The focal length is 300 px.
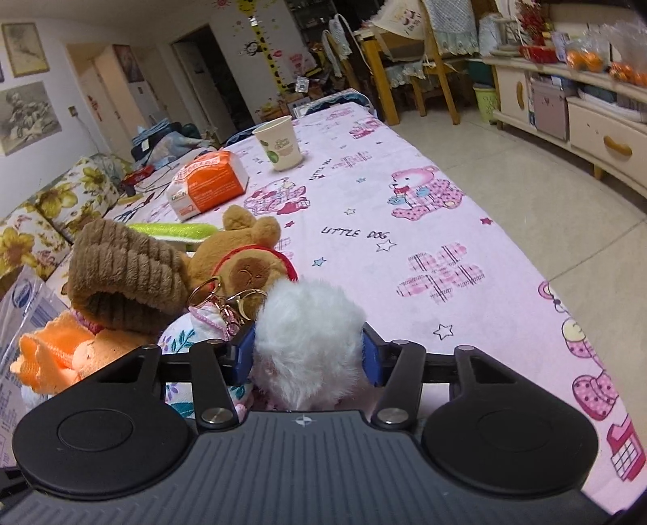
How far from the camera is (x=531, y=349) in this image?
12.0cm

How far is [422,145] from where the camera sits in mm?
1459

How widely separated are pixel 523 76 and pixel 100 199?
2.180m

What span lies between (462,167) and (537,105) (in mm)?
468

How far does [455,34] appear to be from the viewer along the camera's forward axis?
1.177 metres

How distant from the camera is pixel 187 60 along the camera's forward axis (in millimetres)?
3285

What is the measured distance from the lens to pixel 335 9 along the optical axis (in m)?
3.296

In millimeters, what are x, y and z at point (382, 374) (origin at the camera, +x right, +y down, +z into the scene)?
(26, 41, 96)

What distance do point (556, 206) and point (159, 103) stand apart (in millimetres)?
3577

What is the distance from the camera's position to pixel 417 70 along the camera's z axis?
1519 mm

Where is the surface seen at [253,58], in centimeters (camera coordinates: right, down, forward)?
(-69.6, -261.4, 331.1)

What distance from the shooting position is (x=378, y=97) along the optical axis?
2.045 metres

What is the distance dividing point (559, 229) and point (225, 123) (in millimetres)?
4344

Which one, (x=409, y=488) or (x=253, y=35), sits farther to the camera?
(x=253, y=35)

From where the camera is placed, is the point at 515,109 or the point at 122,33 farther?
the point at 122,33

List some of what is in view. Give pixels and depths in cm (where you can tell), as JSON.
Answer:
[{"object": "orange packet", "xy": [206, 182], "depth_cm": 41.3}, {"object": "paper cup", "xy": [279, 143]}, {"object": "brown plush bear", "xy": [247, 263]}, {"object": "white pom-pom", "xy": [307, 319]}, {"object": "pink tablecloth", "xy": [409, 194]}]

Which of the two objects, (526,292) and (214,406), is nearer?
(214,406)

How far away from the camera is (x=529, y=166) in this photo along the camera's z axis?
3.121 ft
